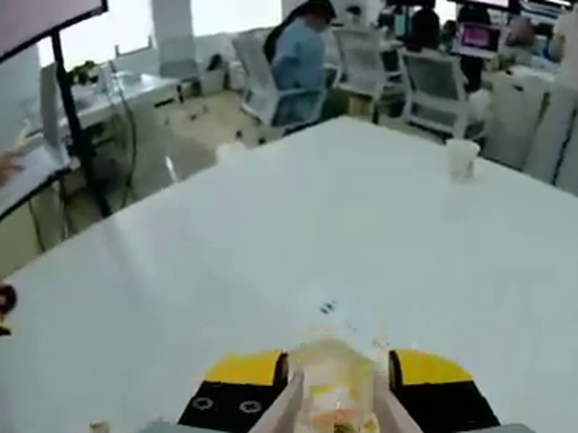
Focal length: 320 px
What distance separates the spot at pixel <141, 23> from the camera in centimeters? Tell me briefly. Approximately 361 centimetres.
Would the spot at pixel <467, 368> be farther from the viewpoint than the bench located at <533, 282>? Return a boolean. False
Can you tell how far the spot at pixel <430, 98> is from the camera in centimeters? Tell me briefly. About 182 centimetres.
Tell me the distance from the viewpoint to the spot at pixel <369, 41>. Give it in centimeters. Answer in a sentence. The spot at pixel <369, 41> sits about 203 centimetres away.
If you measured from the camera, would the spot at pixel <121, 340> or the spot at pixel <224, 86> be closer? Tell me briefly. Going with the spot at pixel <121, 340>.
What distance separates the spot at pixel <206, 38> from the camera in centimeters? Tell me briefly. Roughly 423 centimetres.
